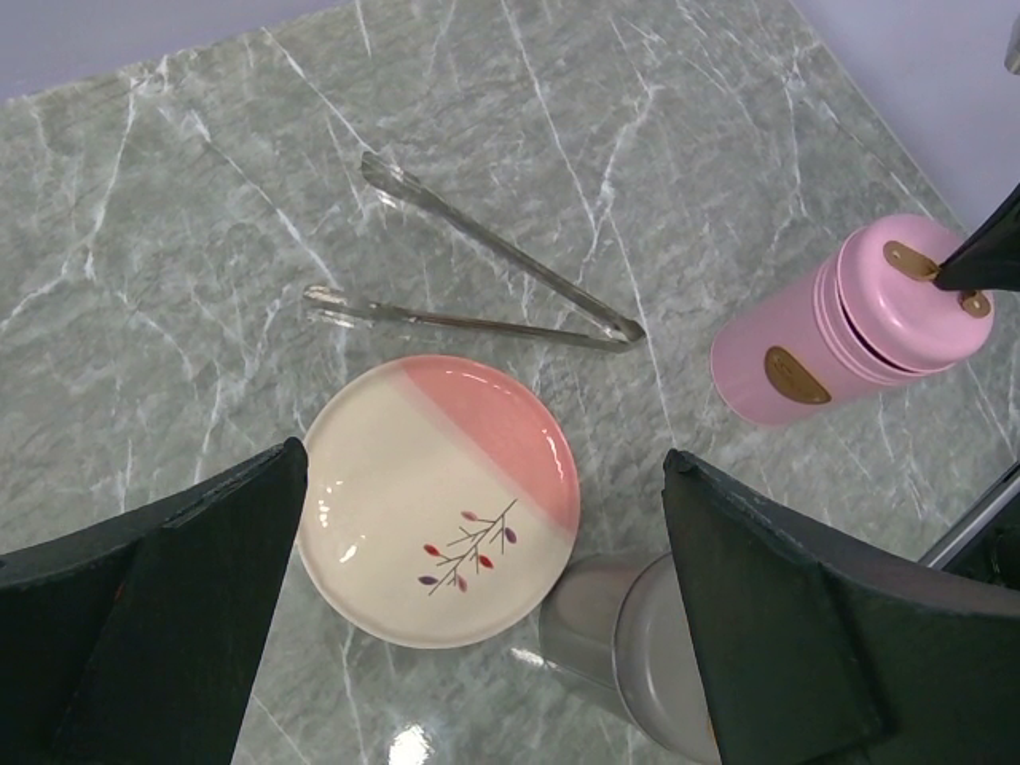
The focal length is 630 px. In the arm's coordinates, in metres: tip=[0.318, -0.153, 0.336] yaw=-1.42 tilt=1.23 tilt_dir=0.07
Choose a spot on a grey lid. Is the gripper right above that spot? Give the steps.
Grey lid: pixel (657, 668)
Going straight down, the gripper lands at: (394, 554)
Gap right in the picture ≈ 0.121 m
Gap up in the picture ≈ -0.060 m
Picture right, in the arm's axes = (cos(yaw), sin(yaw)) = (cos(-1.42), sin(-1.42)) = (0.150, -0.989)
Picture up, in the arm's axes = (-sin(yaw), cos(yaw)) = (0.989, 0.150)
Move = gap right × picture right + gap up × picture up = 0.121 × (0.150, -0.989) + (-0.060) × (0.989, 0.150) = (-0.041, -0.129) m
Target = tip + move = (0.318, -0.153) + (-0.041, -0.129) = (0.277, -0.282) m
Distance to move = √((-0.041)² + (-0.129)²) = 0.135 m
Lined up (within 0.02 m)? 0.135 ≥ 0.02, so no
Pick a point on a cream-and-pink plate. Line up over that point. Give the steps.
Cream-and-pink plate: pixel (437, 533)
Going straight down, the gripper lands at: (394, 554)
Gap right in the picture ≈ 0.030 m
Gap up in the picture ≈ 0.017 m
Picture right, in the arm's axes = (cos(yaw), sin(yaw)) = (cos(-1.42), sin(-1.42)) = (0.150, -0.989)
Picture up, in the arm's axes = (-sin(yaw), cos(yaw)) = (0.989, 0.150)
Move = gap right × picture right + gap up × picture up = 0.030 × (0.150, -0.989) + 0.017 × (0.989, 0.150) = (0.021, -0.027) m
Target = tip + move = (0.318, -0.153) + (0.021, -0.027) = (0.339, -0.180) m
Distance to move = √(0.021² + (-0.027)²) = 0.034 m
Lined up before the move (within 0.02 m)? 0.034 ≥ 0.02, so no
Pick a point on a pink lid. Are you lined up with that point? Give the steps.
Pink lid: pixel (915, 325)
Going straight down, the gripper lands at: (394, 554)
Gap right in the picture ≈ 0.297 m
Gap up in the picture ≈ 0.135 m
Picture right, in the arm's axes = (cos(yaw), sin(yaw)) = (cos(-1.42), sin(-1.42)) = (0.150, -0.989)
Picture up, in the arm's axes = (-sin(yaw), cos(yaw)) = (0.989, 0.150)
Move = gap right × picture right + gap up × picture up = 0.297 × (0.150, -0.989) + 0.135 × (0.989, 0.150) = (0.178, -0.273) m
Target = tip + move = (0.318, -0.153) + (0.178, -0.273) = (0.496, -0.426) m
Distance to move = √(0.178² + (-0.273)²) = 0.326 m
Lined up (within 0.02 m)? 0.326 ≥ 0.02, so no
